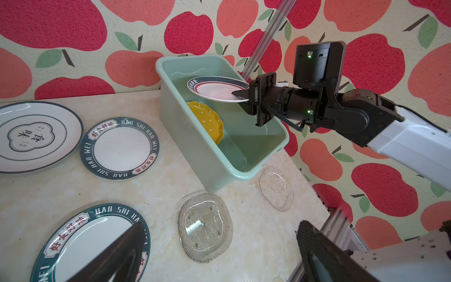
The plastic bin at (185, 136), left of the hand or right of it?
left
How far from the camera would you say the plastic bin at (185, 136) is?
443 mm
